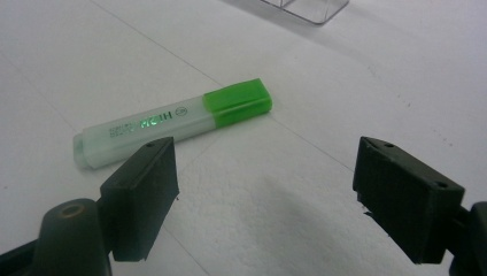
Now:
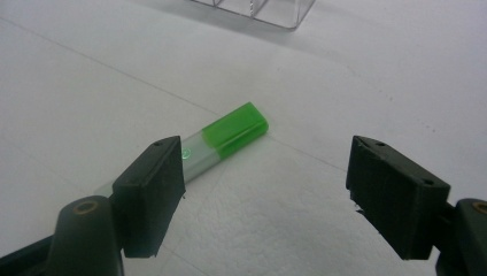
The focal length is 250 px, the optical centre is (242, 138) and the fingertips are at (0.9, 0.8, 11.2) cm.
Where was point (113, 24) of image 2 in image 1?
out of view
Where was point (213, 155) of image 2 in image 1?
[208, 119]
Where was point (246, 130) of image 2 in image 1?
[248, 103]
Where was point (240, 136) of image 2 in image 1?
[241, 107]
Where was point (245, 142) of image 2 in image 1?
[244, 115]
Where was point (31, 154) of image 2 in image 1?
[39, 89]
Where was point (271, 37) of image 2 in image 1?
[296, 28]
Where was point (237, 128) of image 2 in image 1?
[239, 98]
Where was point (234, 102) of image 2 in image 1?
[244, 79]
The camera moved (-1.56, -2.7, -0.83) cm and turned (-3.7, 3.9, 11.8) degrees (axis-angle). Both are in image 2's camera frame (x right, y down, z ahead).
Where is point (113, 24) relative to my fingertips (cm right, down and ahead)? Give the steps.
Same point in image 1: out of view, so can't triangulate
Depth by eye: about 24.7 cm
Right of the camera: about -12.9 cm
Down from the camera: about -11.4 cm
From the fingertips = (right, down, depth) - fingertips = (-12.9, -11.4, 24.7) - (0.9, 0.8, 11.2) = (-13.8, -12.2, 13.5) cm
Between the fingers? no
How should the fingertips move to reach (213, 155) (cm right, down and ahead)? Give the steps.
Same point in image 1: (208, 119)
Lens distortion: small
With the camera's turn undone = (208, 119) rotated by (3.7, -3.9, -11.8) degrees = (185, 112)
Shift in y = 112 - 155 = -43 px
Pixels from centre = 112 - 138 = -26 px
Depth = (focal length * move down - pixels from centre * move ahead) / shift = (250 * (-2.7) - (-26) * (-0.83)) / (-43) = (-675 - 21.58) / (-43) = -696.58 / (-43) = 16.2 cm
Right of the camera = (x - centre x) * depth / focal length = (213 - 242) * 16.2 / 250 = -1.9 cm
Down from the camera = (y - centre y) * depth / focal length = (155 - 138) * 16.2 / 250 = 1.1 cm
From the fingertips = (right, down, depth) - fingertips = (-1.9, 1.1, 16.2) - (0.9, 0.8, 11.2) = (-2.8, 0.3, 5.0) cm
Between the fingers? no
